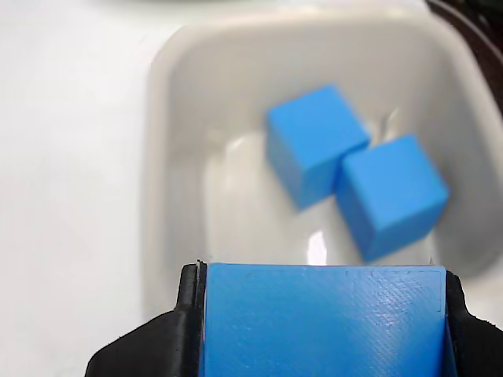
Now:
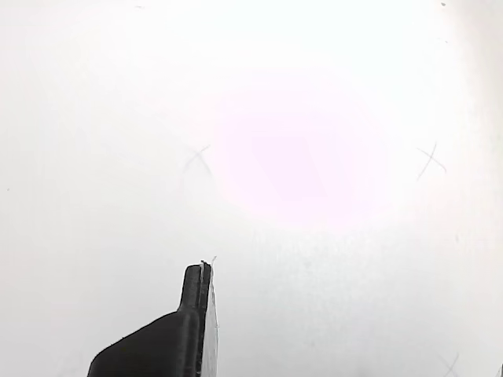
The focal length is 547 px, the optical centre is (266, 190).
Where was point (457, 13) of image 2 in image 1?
out of view
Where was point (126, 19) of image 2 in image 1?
out of view
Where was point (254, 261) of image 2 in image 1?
out of view
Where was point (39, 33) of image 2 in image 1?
out of view
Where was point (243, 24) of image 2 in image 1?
out of view
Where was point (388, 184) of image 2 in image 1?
out of view
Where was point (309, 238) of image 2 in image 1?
out of view
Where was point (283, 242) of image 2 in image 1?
out of view
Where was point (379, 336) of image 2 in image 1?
out of view
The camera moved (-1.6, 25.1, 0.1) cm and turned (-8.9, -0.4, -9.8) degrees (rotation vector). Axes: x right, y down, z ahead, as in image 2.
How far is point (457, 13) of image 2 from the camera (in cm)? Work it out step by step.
Match in image 1: out of view, so can't triangulate
Depth: about 27.4 cm
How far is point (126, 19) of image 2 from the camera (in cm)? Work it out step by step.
Match in image 1: out of view, so can't triangulate
Depth: about 25.5 cm
